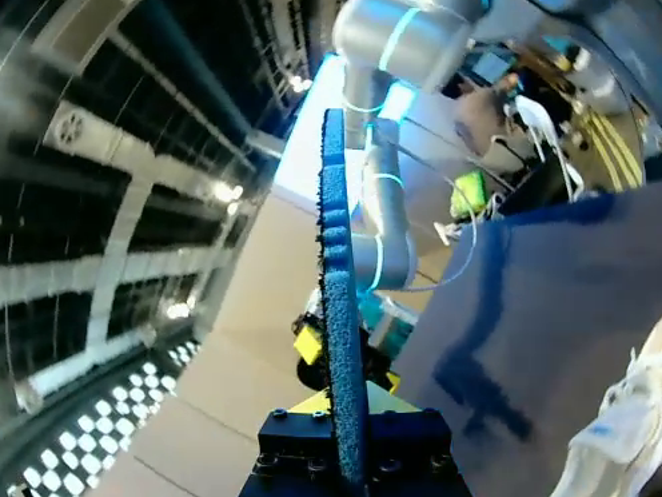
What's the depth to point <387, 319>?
Approximately 170.6 cm.
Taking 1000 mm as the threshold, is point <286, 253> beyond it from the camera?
Yep.
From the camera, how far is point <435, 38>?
Approximately 27.9 cm.
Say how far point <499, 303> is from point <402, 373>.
Approximately 44.9 cm.
